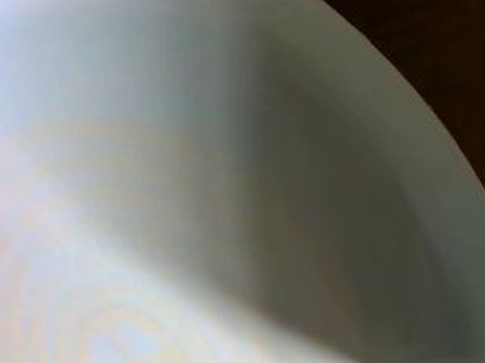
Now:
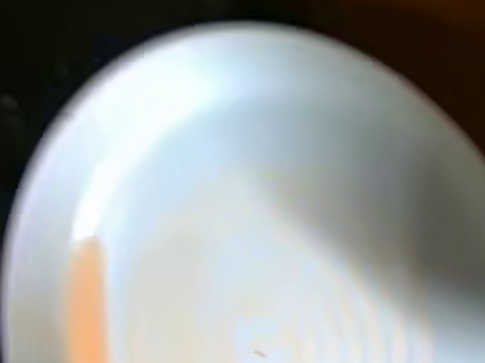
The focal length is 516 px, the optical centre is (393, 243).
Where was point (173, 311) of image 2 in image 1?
[9, 319]
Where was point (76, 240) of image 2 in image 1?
out of view
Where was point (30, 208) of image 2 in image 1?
out of view
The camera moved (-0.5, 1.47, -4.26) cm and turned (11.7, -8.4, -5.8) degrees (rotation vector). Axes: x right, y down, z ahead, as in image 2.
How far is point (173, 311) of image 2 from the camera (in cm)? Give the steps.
In image 1: (9, 319)
Lens distortion: too large to triangulate
Depth ≈ 18.6 cm
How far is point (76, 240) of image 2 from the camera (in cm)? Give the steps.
In image 1: out of view, so can't triangulate
Depth ≈ 18.7 cm
